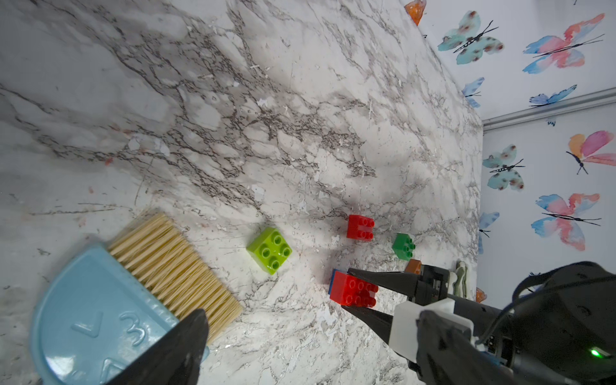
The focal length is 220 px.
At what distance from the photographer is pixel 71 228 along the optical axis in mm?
145

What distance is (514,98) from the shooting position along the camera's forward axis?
65.3cm

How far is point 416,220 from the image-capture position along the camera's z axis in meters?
0.431

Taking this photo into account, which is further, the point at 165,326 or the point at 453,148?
the point at 453,148

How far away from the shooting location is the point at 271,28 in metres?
0.240

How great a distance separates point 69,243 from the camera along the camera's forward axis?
0.144 m

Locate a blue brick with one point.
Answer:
[331,283]

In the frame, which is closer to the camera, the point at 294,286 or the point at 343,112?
the point at 294,286

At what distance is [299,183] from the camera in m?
0.259

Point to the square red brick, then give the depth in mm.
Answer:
(359,227), 295 mm

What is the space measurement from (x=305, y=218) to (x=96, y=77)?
212mm

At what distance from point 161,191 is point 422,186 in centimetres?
44.4

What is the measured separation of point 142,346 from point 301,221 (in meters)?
0.169

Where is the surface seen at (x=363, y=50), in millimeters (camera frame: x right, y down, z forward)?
(83, -213, 338)

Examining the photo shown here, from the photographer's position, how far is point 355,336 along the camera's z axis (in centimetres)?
31.5

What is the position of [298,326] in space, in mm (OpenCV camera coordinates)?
(-15, 144, 255)

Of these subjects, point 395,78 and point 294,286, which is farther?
point 395,78

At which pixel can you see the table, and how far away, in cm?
[233,100], 21.3 cm

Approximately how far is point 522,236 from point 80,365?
0.975m

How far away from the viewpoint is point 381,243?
35.6 cm
